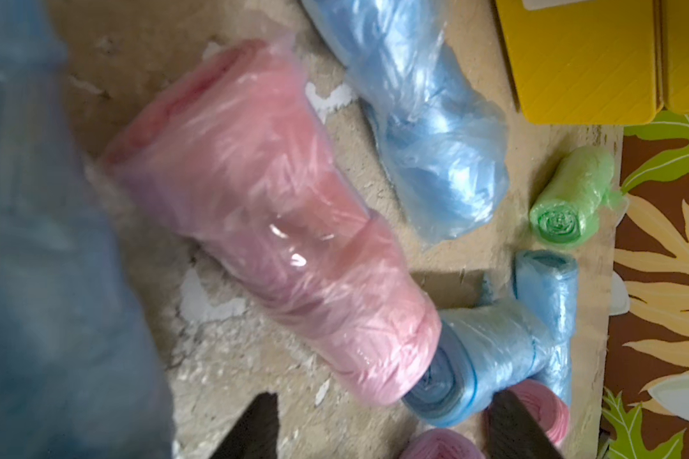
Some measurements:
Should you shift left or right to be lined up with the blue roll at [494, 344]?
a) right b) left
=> a
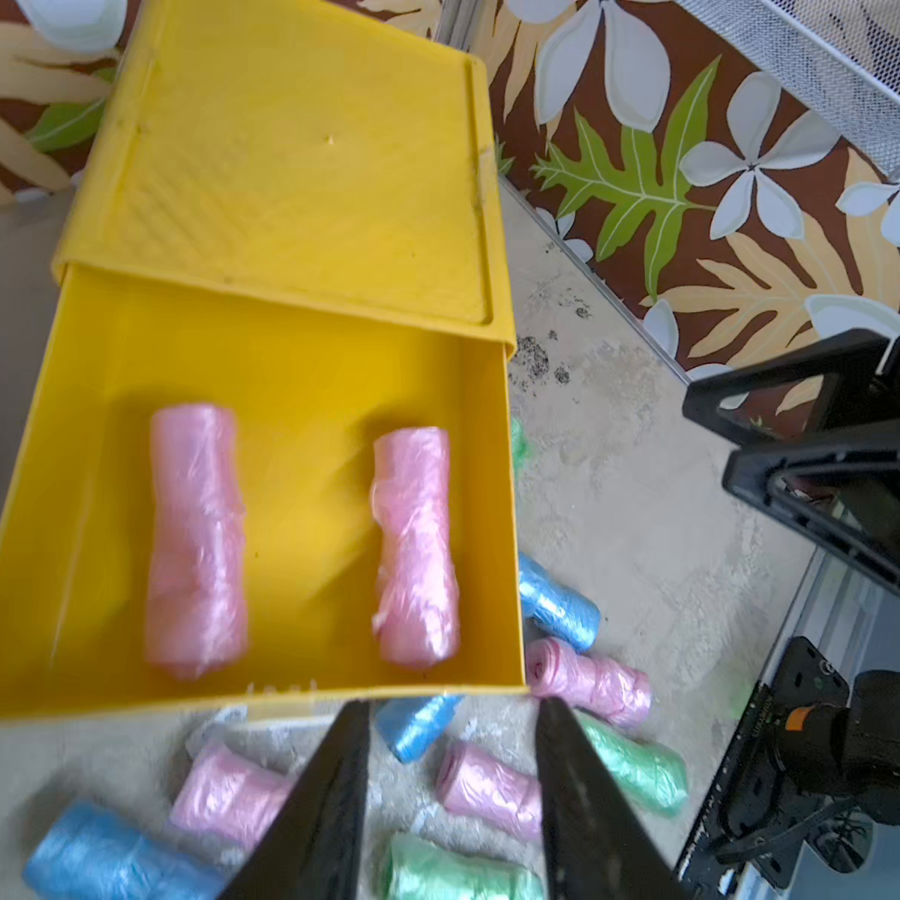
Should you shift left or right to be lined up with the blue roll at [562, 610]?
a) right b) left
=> a
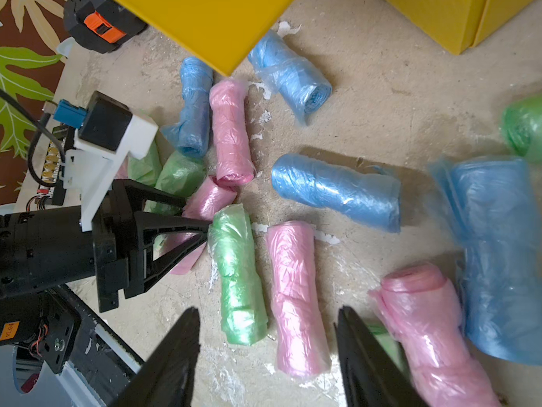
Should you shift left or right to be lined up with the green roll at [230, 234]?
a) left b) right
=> a
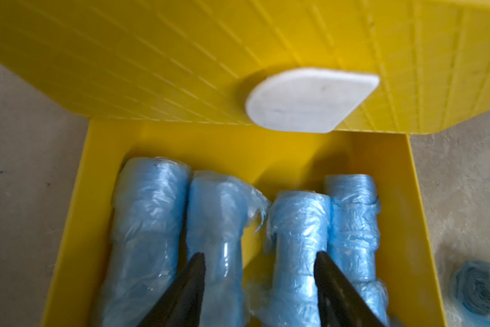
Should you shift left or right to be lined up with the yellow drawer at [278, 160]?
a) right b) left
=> a
